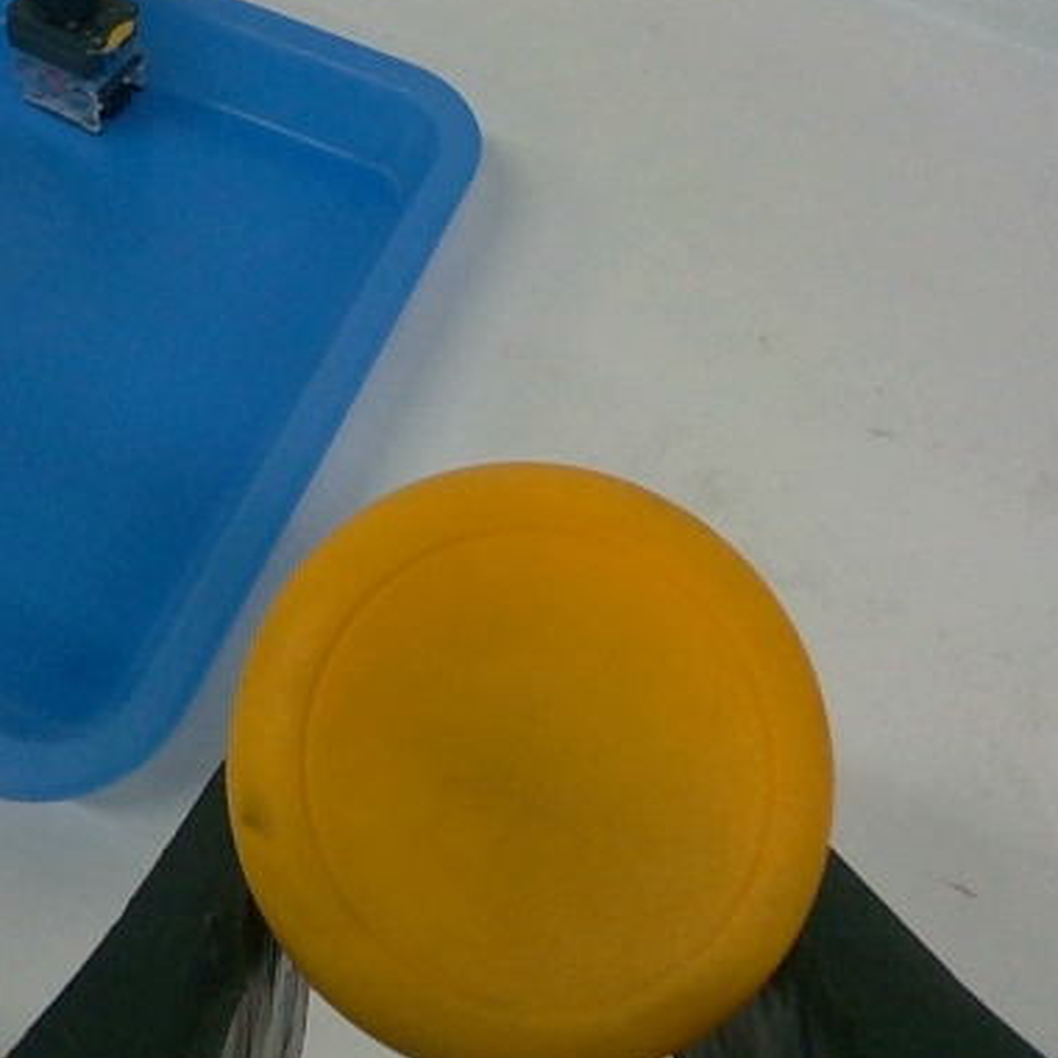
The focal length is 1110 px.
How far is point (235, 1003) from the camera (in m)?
0.068
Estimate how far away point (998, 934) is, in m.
0.289
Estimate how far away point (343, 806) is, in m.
0.067
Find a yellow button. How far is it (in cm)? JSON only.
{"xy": [530, 733], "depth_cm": 6.8}
